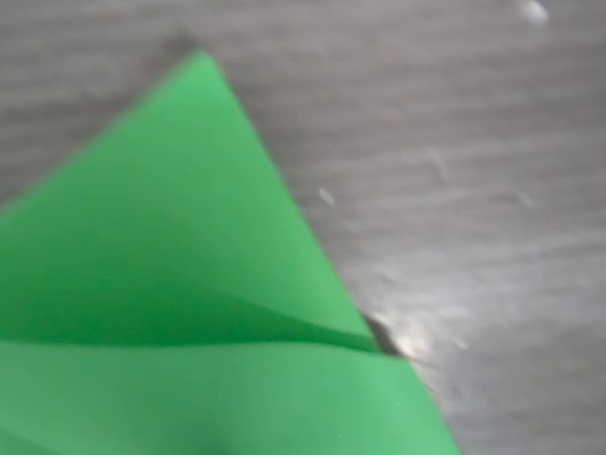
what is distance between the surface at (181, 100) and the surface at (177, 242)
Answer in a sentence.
distance from the surface at (181, 100) to the surface at (177, 242) is roughly 0.9 inches
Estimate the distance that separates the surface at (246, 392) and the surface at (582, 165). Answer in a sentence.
The distance separating the surface at (246, 392) and the surface at (582, 165) is roughly 2.7 inches.
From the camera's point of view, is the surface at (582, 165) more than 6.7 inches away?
Nope
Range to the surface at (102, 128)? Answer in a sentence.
The surface at (102, 128) lies at roughly 2.7 inches from the camera.
